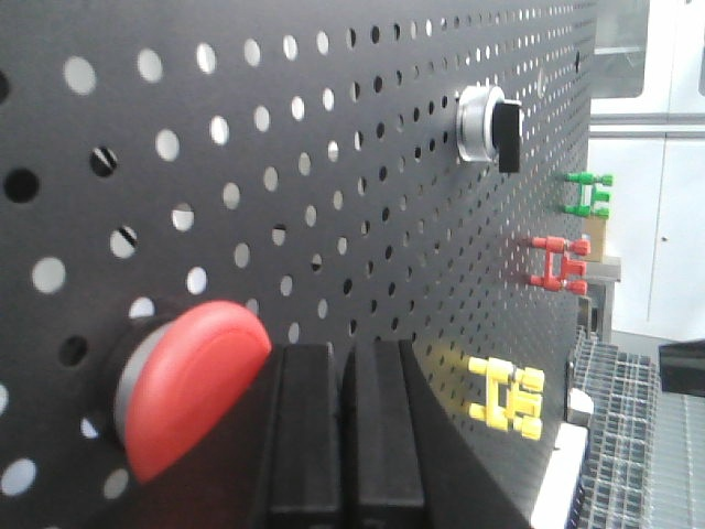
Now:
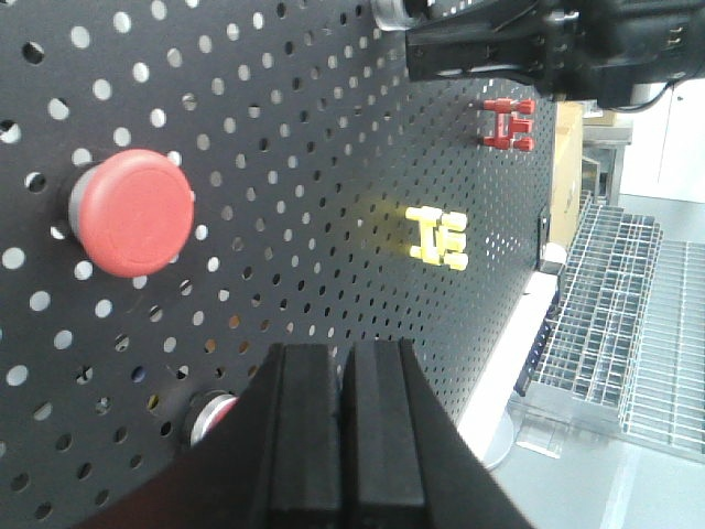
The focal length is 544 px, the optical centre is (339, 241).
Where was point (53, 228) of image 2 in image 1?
[85, 421]
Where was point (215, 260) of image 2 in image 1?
hidden
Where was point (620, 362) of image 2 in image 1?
[633, 520]
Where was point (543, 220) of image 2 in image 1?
[570, 364]
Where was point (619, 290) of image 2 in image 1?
[623, 436]
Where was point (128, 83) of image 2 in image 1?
[215, 209]
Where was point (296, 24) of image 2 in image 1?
[392, 148]
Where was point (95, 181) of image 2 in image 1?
[159, 351]
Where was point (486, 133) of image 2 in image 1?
[534, 272]
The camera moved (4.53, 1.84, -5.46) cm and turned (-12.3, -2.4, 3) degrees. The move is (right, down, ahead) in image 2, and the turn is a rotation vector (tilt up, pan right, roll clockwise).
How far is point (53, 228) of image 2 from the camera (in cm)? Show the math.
Match in image 1: (85, 421)
Lens distortion: small
With the camera's turn undone = (85, 421) rotated by (12.3, 2.4, -3) degrees = (130, 308)
Shift in y = 308 - 228 = 80 px
Pixels from centre = 308 - 241 = 67 px
Depth = (focal length * move down - pixels from centre * move ahead) / shift = (544 * 1.84 - 67 * (-5.46)) / 80 = (1000.96 - (-365.82)) / 80 = 1366.78 / 80 = 17.1 cm
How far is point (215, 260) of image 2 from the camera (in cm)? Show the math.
Match in image 1: hidden, so can't triangulate
Depth: about 23.9 cm
